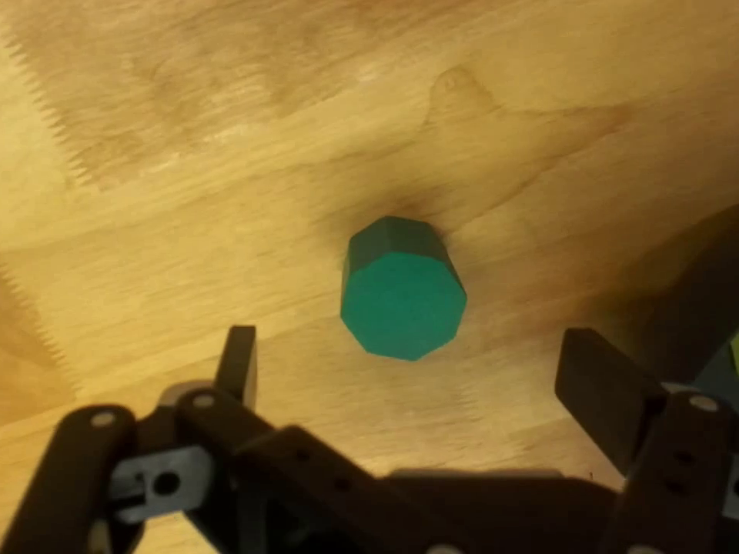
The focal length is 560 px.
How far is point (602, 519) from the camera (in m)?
0.085
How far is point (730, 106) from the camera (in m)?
0.187
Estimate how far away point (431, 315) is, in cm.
18.1
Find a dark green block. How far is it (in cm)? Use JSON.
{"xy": [405, 298], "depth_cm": 18.0}
